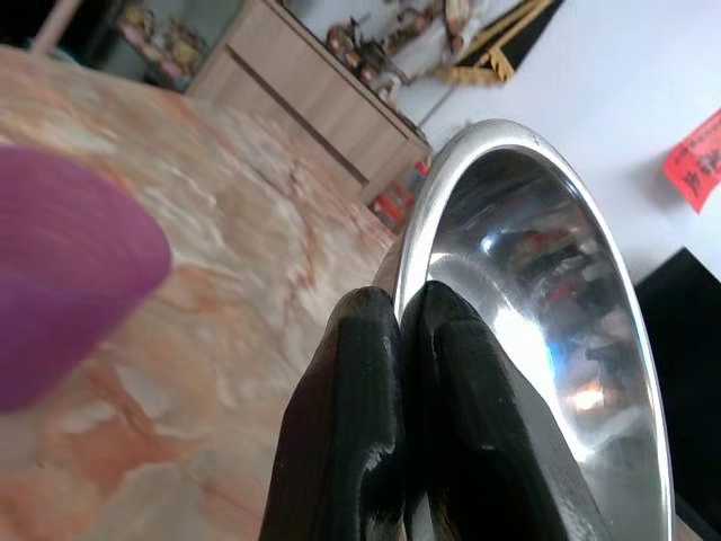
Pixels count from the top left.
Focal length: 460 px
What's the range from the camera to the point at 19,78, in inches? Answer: 14.2 inches.
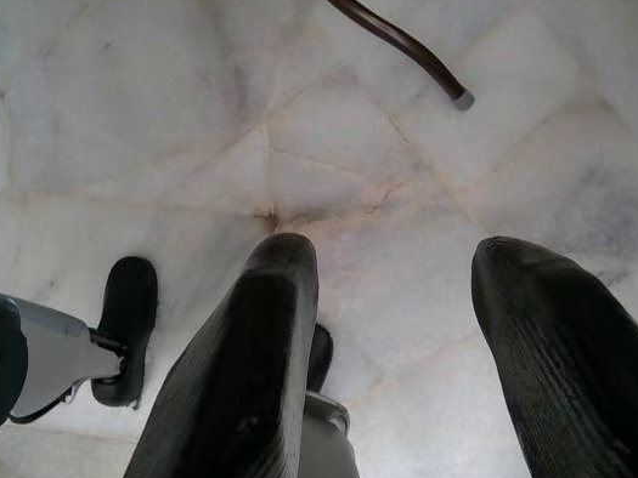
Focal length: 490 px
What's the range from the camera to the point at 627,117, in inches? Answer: 26.3 inches.
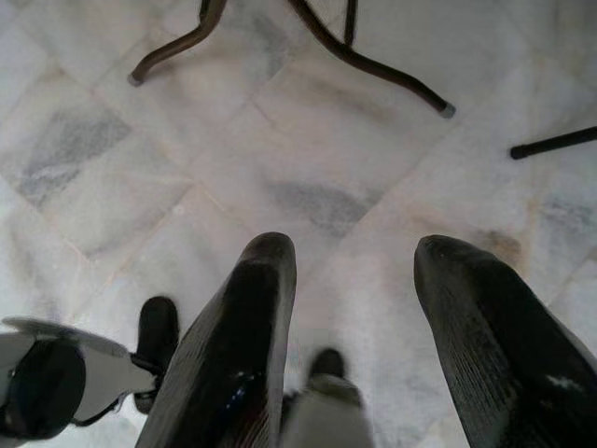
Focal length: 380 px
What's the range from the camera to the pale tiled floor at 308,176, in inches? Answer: 27.4 inches.
